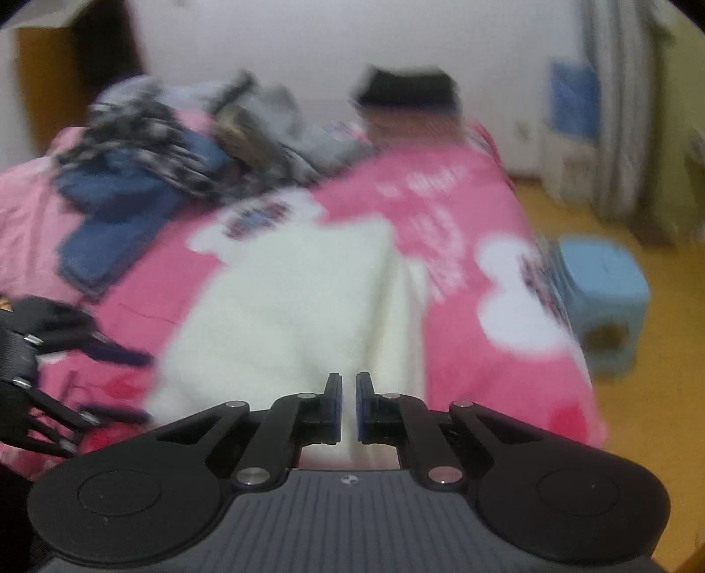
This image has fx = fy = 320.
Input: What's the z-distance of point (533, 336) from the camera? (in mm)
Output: about 266 millimeters
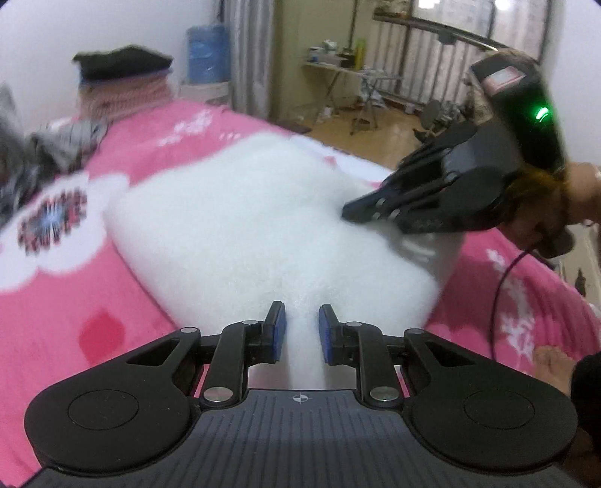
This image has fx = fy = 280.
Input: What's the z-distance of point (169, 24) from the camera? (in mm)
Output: about 1147 millimeters
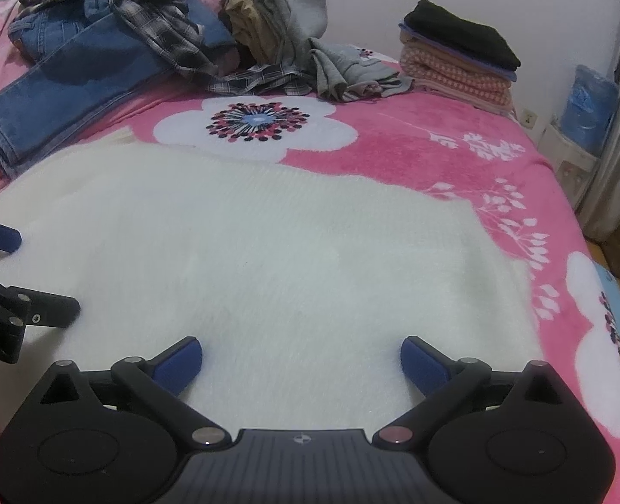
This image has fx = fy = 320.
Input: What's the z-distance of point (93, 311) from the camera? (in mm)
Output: about 148 millimeters
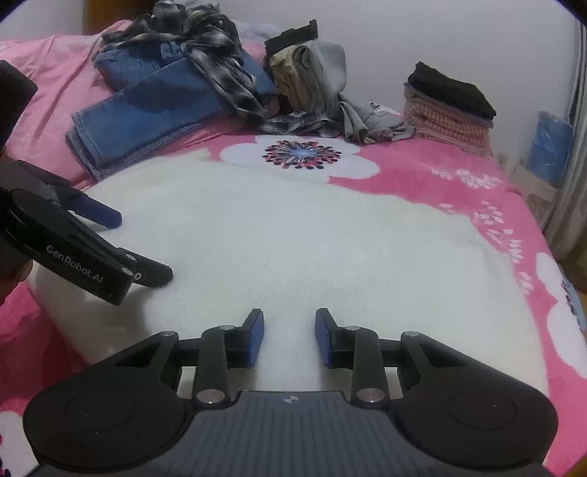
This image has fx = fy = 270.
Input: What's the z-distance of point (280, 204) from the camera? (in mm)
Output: about 265 millimeters
